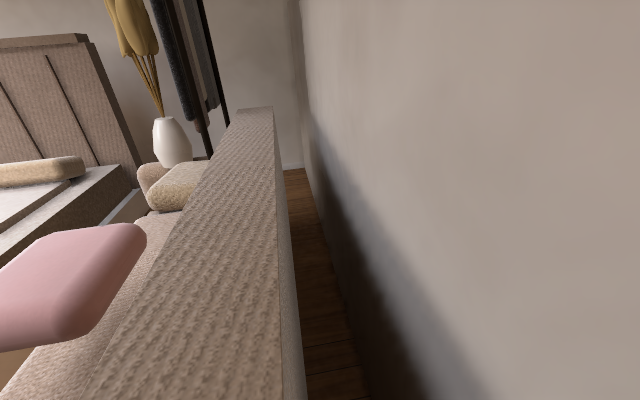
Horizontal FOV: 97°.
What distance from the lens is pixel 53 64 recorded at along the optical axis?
6.820 feet

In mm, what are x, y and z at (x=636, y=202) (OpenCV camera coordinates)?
(190, 2, 169)

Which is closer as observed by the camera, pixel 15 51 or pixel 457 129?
pixel 457 129

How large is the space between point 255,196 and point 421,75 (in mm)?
453

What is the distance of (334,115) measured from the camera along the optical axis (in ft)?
3.51

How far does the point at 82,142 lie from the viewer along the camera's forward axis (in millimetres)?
2353

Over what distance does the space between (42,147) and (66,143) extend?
7.47 inches

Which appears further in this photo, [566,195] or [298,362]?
[298,362]

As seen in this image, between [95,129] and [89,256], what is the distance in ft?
6.88

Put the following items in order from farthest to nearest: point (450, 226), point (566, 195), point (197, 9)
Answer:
point (197, 9) > point (450, 226) > point (566, 195)

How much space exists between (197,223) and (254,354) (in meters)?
0.35

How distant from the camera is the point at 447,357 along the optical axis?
1.434 feet

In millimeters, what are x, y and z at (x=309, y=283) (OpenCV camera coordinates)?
(-63, 504, 1701)

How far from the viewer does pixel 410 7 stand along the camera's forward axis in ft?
1.31

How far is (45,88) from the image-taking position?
84.24 inches

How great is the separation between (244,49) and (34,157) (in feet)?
6.59

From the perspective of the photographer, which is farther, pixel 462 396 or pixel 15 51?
pixel 15 51

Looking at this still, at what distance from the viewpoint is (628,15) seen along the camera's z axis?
161mm

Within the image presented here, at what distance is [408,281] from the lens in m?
0.56

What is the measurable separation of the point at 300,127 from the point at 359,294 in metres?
2.37

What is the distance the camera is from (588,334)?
21.0 cm

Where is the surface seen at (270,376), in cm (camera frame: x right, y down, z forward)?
(-5.4, 19.3, 30.8)

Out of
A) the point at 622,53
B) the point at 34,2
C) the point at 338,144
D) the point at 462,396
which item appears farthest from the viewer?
the point at 34,2
